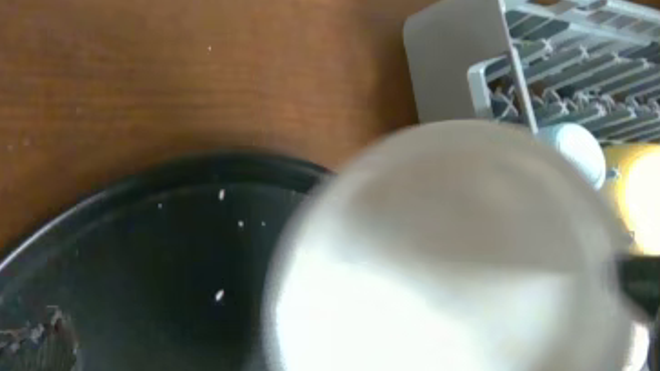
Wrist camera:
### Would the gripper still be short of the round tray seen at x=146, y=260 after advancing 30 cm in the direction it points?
no

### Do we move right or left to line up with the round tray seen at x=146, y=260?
left

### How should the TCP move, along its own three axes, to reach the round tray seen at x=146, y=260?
left by 12.4 cm / down by 14.1 cm / forward by 19.2 cm

